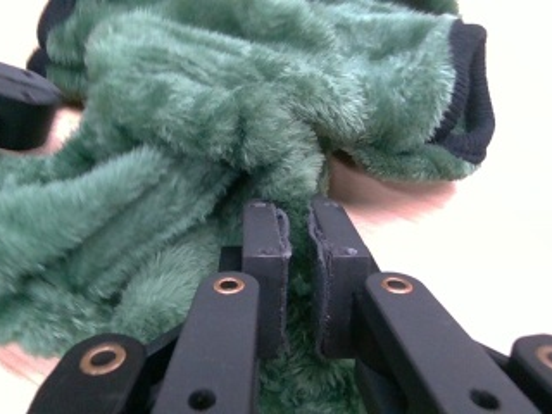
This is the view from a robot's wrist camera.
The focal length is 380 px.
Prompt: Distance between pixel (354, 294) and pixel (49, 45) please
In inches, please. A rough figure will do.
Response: approx 6in

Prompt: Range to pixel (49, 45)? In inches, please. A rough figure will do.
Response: About 5in.

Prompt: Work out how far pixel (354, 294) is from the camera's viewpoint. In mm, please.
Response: It's roughly 74mm from the lens.

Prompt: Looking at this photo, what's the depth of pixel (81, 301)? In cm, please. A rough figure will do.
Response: Roughly 9cm.

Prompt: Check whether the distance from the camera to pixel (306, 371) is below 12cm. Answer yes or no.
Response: yes

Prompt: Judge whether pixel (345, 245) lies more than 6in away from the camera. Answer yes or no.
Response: no

